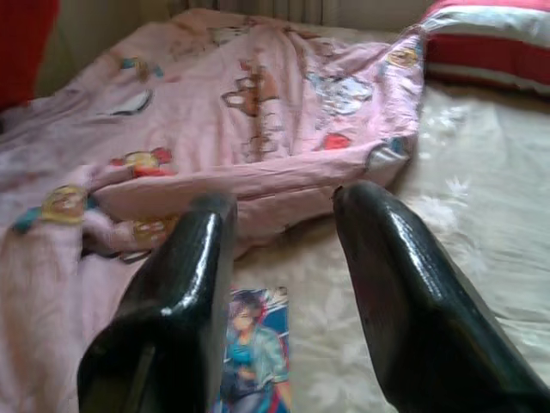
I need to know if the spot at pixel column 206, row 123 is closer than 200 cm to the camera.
yes
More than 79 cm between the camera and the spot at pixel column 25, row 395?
no
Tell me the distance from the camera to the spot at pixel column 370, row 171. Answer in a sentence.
I'd say 57.1 cm.
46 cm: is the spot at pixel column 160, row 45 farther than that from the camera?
yes
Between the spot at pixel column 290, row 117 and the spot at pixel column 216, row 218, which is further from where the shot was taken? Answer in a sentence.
It's the spot at pixel column 290, row 117.
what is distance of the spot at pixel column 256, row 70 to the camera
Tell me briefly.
Roughly 94.0 cm from the viewpoint.
